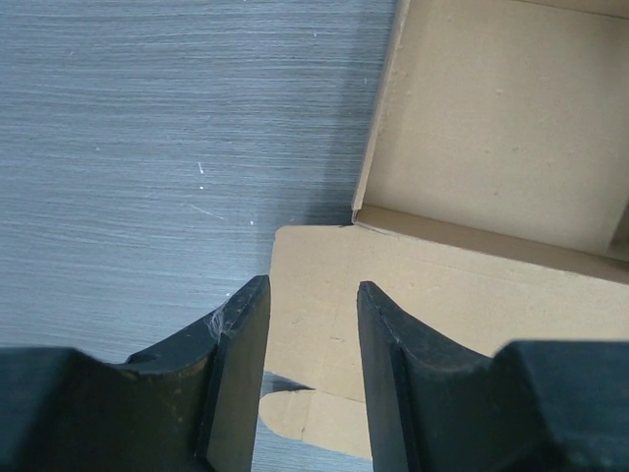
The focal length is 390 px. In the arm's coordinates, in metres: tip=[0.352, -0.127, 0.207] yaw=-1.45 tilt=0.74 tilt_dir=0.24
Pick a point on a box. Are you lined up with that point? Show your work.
Box: pixel (492, 197)
Spot straight below the gripper: (331, 232)
Gap right in the picture ≈ 0.132 m
Gap up in the picture ≈ 0.026 m
Picture right, in the arm's axes = (cos(yaw), sin(yaw)) = (cos(-1.45), sin(-1.45)) = (0.121, -0.993)
Picture up, in the arm's axes = (-sin(yaw), cos(yaw)) = (0.993, 0.121)
Move = gap right · picture right + gap up · picture up = 0.132 · (0.121, -0.993) + 0.026 · (0.993, 0.121) = (0.042, -0.128) m
New position = tip + move = (0.352, -0.127) + (0.042, -0.128) = (0.394, -0.255) m
Length of the move = √(0.042² + (-0.128)²) = 0.135 m
Lined up (within 0.02 m)? 0.135 ≥ 0.02, so no
